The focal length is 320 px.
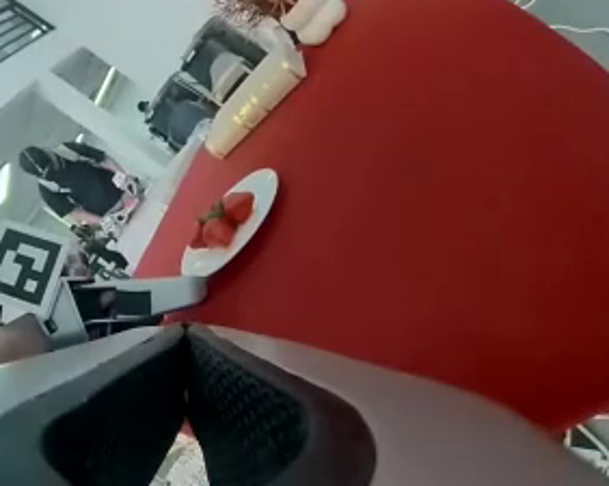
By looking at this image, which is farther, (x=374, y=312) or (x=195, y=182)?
(x=195, y=182)

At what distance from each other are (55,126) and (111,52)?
1.542 meters

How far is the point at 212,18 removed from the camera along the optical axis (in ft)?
8.132

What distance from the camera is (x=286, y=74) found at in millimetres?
467

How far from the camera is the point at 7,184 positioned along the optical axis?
3249mm

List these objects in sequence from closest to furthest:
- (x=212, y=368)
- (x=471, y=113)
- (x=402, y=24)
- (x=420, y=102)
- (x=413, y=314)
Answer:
1. (x=212, y=368)
2. (x=413, y=314)
3. (x=471, y=113)
4. (x=420, y=102)
5. (x=402, y=24)

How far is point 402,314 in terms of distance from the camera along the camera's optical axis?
0.548 ft

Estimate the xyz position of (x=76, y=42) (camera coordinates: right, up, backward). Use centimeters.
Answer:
(-271.7, 247.8, -284.4)

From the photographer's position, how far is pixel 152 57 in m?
3.049

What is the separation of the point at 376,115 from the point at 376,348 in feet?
0.636

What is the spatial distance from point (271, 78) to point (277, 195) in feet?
0.830

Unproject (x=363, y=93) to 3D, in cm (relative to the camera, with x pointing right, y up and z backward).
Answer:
(6.5, 14.3, -31.3)

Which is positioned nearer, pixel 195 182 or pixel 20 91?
pixel 195 182

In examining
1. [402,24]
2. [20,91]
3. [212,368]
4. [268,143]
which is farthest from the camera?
[20,91]

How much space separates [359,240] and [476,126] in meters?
0.098

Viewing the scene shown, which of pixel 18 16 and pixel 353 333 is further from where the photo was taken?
pixel 18 16

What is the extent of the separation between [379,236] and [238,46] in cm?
299.5

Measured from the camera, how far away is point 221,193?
0.488 m

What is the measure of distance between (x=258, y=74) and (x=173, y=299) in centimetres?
45.6

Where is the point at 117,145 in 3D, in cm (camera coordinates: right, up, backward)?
(-208.4, 107.0, -315.3)

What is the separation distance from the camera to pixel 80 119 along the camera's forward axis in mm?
2857

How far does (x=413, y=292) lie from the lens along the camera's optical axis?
169 mm

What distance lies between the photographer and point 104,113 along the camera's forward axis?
302.8 cm
